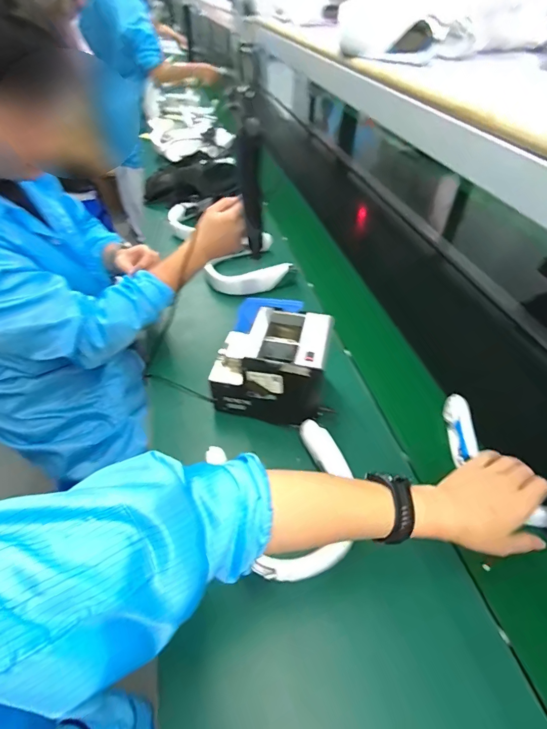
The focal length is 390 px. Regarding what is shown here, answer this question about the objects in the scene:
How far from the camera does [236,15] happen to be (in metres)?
2.145

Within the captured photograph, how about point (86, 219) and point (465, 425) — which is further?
point (86, 219)

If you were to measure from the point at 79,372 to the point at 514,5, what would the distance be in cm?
99.1

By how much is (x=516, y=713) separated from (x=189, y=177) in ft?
4.699

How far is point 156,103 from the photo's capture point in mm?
2362

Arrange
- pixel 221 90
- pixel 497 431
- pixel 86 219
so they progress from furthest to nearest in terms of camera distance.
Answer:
pixel 221 90 → pixel 86 219 → pixel 497 431

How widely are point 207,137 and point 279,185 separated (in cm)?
48.2

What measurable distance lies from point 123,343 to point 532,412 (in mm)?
791

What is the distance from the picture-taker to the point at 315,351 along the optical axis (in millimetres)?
579

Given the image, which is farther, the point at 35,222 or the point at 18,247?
the point at 35,222

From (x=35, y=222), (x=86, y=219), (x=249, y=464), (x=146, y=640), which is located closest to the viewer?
(x=146, y=640)

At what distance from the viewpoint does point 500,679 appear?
59.4 cm

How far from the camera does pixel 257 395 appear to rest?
63.3 cm

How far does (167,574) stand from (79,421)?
643 millimetres

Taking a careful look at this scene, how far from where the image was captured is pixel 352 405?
84.8cm

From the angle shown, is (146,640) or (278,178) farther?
(278,178)

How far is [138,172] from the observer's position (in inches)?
90.65

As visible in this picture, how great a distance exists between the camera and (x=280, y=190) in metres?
1.234

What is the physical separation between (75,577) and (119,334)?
0.502 metres

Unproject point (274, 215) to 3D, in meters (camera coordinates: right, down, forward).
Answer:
(0.004, -0.475, 1.250)

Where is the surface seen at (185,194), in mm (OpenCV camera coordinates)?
(-278, -538, 1242)

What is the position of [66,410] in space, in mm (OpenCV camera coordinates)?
(-435, 96, 824)

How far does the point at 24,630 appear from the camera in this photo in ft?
0.668
